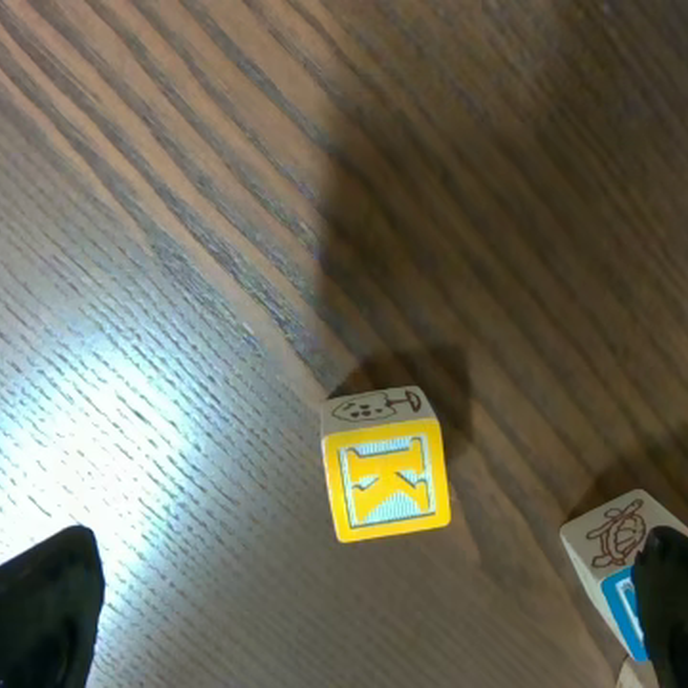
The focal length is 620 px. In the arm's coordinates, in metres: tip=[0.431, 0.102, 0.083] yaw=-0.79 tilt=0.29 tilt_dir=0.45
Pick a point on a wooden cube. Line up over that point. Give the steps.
Wooden cube: pixel (383, 446)
Spot straight below the gripper: (336, 438)
Offset right in the picture: about 0.011 m
Offset up in the picture: about -0.002 m
Picture right, in the arm's axes = (cos(yaw), sin(yaw)) = (cos(-0.79), sin(-0.79)) = (0.704, -0.710)
Picture up, in the arm's axes = (-sin(yaw), cos(yaw)) = (0.710, 0.704)
Move = offset right * picture right + offset up * picture up = 0.011 * (0.704, -0.710) + (-0.002) * (0.710, 0.704) = (0.006, -0.009) m
Target = tip + move = (0.431, 0.102) + (0.006, -0.009) = (0.437, 0.093) m
Length of the move = sqrt(0.006^2 + (-0.009)^2) = 0.011 m
Lined up before moving (within 0.02 m)? 0.011 < 0.02, so yes
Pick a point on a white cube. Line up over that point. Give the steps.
White cube: pixel (602, 536)
Spot straight below the gripper: (336, 438)
Offset right in the picture: about 0.079 m
Offset up in the picture: about -0.038 m
Picture right, in the arm's axes = (cos(yaw), sin(yaw)) = (cos(-0.79), sin(-0.79)) = (0.704, -0.710)
Picture up, in the arm's axes = (-sin(yaw), cos(yaw)) = (0.710, 0.704)
Move = offset right * picture right + offset up * picture up = 0.079 * (0.704, -0.710) + (-0.038) * (0.710, 0.704) = (0.029, -0.083) m
Target = tip + move = (0.431, 0.102) + (0.029, -0.083) = (0.460, 0.019) m
Length of the move = sqrt(0.029^2 + (-0.083)^2) = 0.088 m
Lined up before moving (within 0.02 m)? 0.088 >= 0.02, so no
